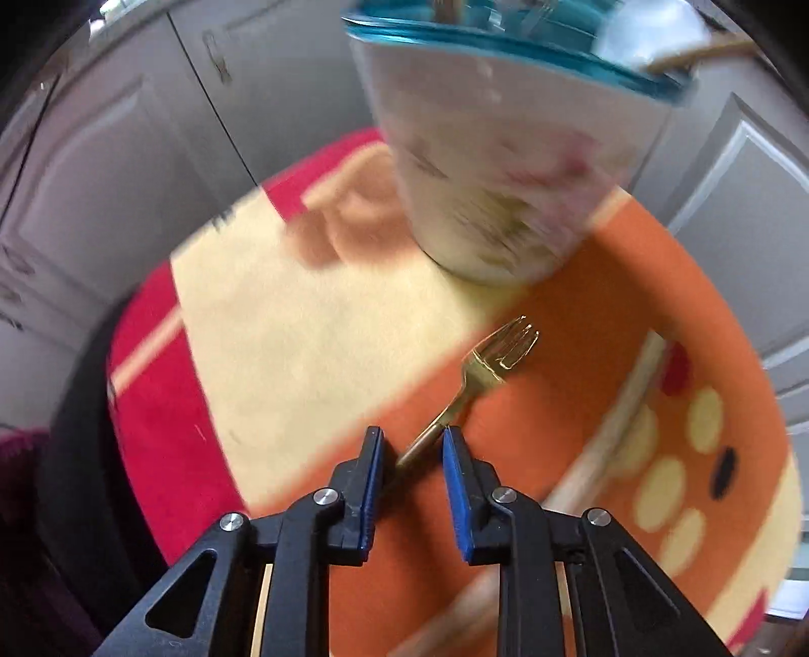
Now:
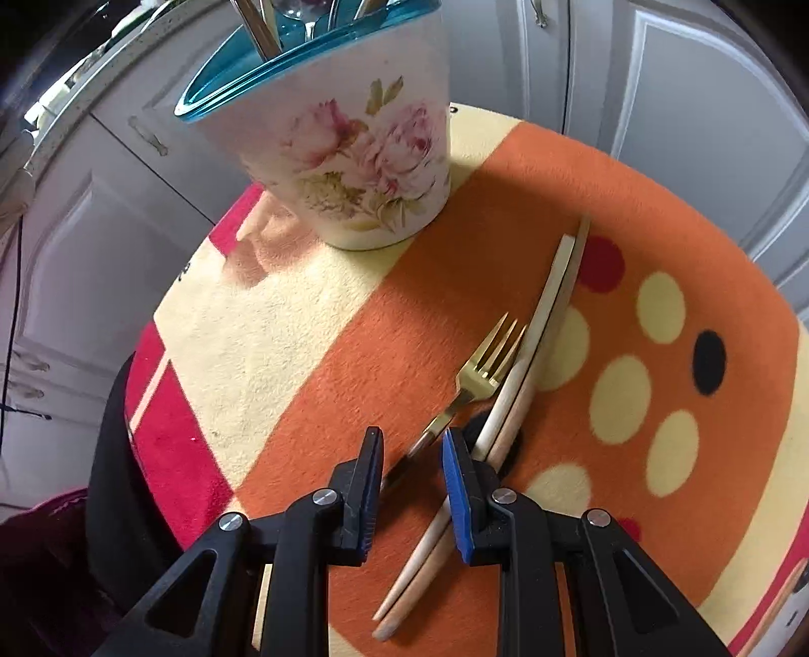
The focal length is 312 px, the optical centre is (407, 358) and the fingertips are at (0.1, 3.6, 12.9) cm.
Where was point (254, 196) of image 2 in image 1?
[332, 161]
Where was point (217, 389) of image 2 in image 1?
[247, 382]
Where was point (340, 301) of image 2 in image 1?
[436, 331]
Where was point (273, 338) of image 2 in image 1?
[341, 346]
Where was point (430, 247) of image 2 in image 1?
[540, 304]
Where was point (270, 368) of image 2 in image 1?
[331, 382]
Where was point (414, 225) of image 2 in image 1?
[532, 275]
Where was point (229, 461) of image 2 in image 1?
[250, 476]
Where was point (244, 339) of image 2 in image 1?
[299, 333]
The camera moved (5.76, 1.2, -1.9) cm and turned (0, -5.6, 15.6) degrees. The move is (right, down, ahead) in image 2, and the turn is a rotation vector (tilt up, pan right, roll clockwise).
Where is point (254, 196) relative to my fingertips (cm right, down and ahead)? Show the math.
Same point in image 1: (332, 161)
Lens distortion: too large to triangulate
Depth by eye ≈ 21.2 cm
Right of the camera ≈ -12.8 cm
Down from the camera ≈ -13.5 cm
From the fingertips = (right, down, depth) - fingertips = (-12.8, -13.5, 21.2) - (0.1, 3.6, 12.9) = (-12.9, -17.1, 8.3) cm
Between the fingers? no
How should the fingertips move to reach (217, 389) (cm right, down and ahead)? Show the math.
Same point in image 1: (247, 382)
Lens distortion: too large to triangulate
Depth by eye ≈ 16.5 cm
Right of the camera ≈ -11.6 cm
Down from the camera ≈ 1.9 cm
From the fingertips = (right, down, depth) - fingertips = (-11.6, 1.9, 16.5) - (0.1, 3.6, 12.9) = (-11.7, -1.7, 3.6) cm
Between the fingers? no
